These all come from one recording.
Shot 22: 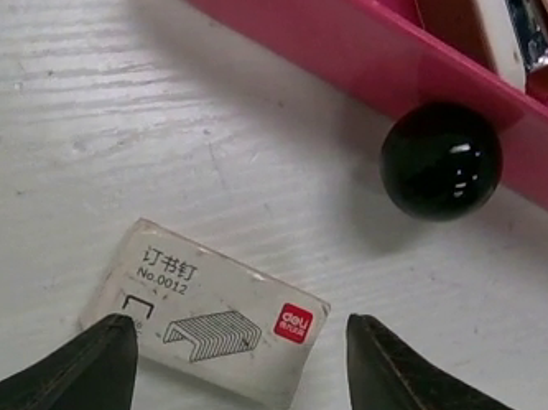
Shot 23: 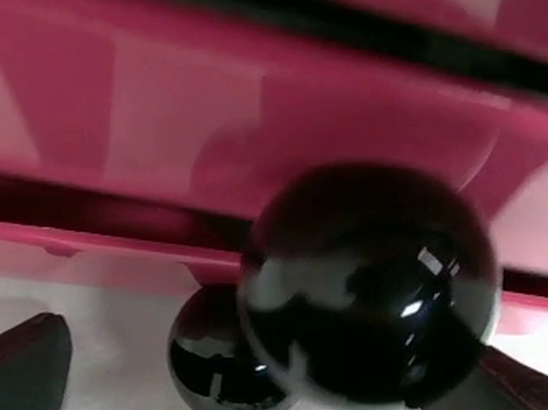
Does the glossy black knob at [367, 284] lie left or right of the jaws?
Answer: right
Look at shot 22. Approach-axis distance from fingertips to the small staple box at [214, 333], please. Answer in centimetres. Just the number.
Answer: 0.9
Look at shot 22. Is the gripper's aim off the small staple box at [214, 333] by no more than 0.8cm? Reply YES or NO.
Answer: NO
